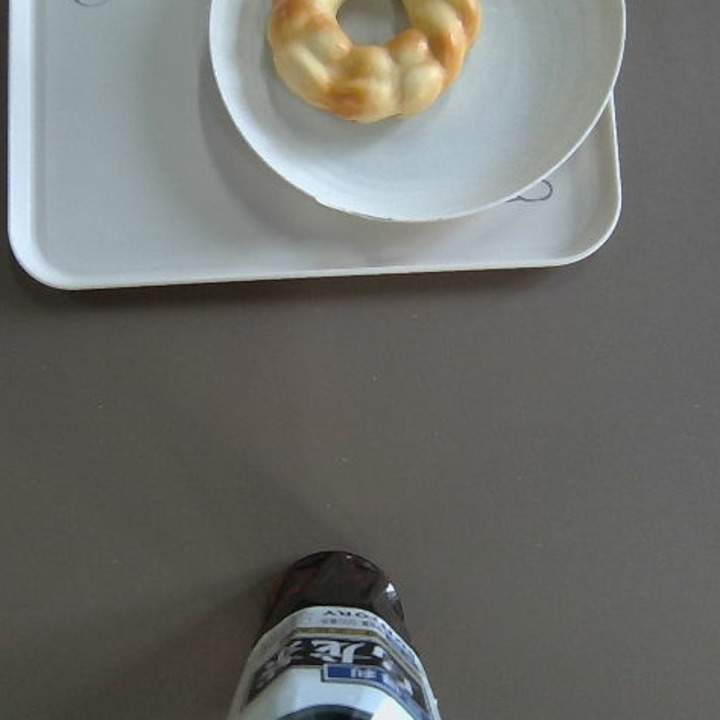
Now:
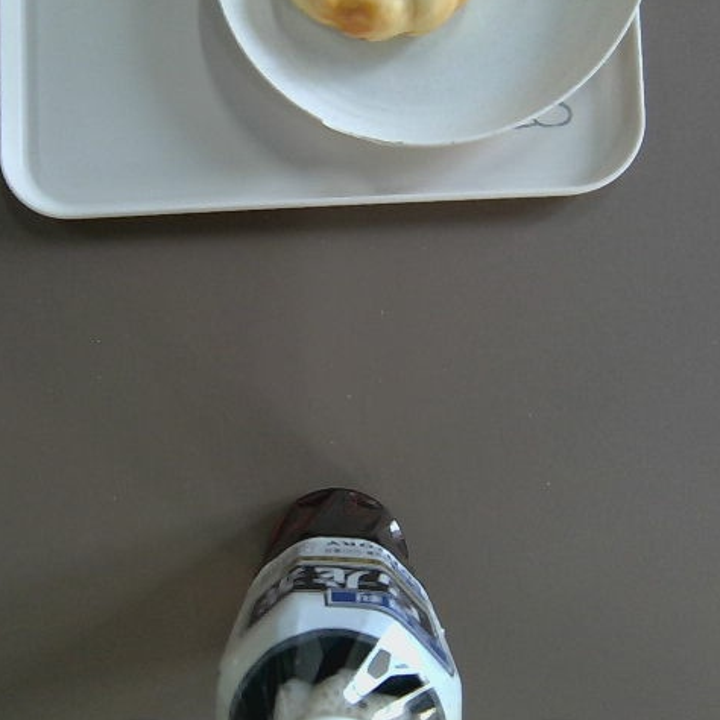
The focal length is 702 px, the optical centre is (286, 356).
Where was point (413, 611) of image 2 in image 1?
[407, 684]
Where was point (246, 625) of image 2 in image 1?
[246, 699]
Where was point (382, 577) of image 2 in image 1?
[376, 650]
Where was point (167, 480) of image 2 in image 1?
[168, 543]
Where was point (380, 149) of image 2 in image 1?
[371, 223]
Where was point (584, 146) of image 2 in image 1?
[565, 220]
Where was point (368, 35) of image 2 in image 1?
[358, 118]
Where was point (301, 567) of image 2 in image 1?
[298, 640]
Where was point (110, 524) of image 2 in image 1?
[111, 587]
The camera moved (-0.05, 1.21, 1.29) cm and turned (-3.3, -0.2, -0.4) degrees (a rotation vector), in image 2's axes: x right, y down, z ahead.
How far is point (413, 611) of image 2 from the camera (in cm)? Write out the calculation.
In image 1: (407, 684)
Lens distortion: small
Without the rotation = (407, 684) rotated by (3.3, 0.2, 0.4) degrees = (404, 637)
Shift in y = 637 - 611 = 26 px
Pixels from centre = 637 - 356 = 281 px
Depth = (focal length * move down - pixels from centre * move ahead) / shift = (702 * 1.21 - 281 * 1.29) / 26 = (849.42 - 362.49) / 26 = 486.93 / 26 = 18.7 cm
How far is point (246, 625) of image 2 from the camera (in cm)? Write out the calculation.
In image 1: (246, 699)
Lens distortion: small
Without the rotation = (246, 699) rotated by (3.3, 0.2, 0.4) degrees = (247, 650)
Shift in y = 650 - 625 = 25 px
Pixels from centre = 650 - 356 = 294 px
Depth = (focal length * move down - pixels from centre * move ahead) / shift = (702 * 1.21 - 294 * 1.29) / 25 = (849.42 - 379.26) / 25 = 470.16 / 25 = 18.8 cm
